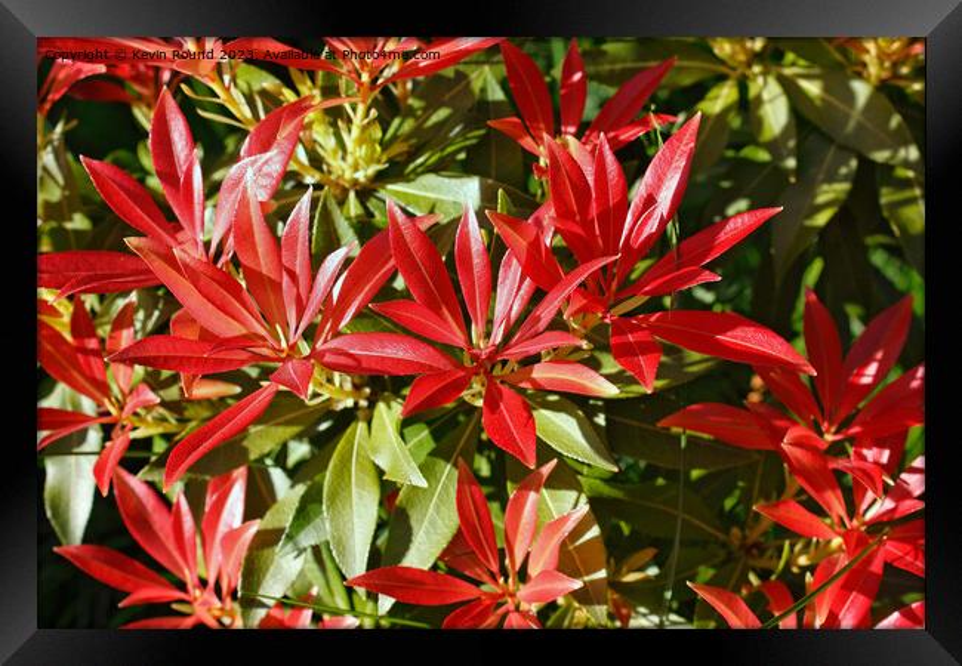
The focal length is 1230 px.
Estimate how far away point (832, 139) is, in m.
0.596
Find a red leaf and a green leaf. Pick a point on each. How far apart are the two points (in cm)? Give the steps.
Red leaf: at (724, 338), depth ≈ 48.5 cm
Green leaf: at (429, 503), depth ≈ 53.7 cm
Difference across the image ≈ 13.9 cm
Depth difference = 53.7 − 48.5 = 5.2 cm
Total distance = √(difference across the image² + depth difference²) = √(13.9² + 5.2²) = 14.8 cm
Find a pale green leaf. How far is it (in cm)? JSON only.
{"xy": [351, 500], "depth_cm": 53.1}
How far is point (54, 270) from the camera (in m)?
0.518
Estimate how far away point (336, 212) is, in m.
0.537
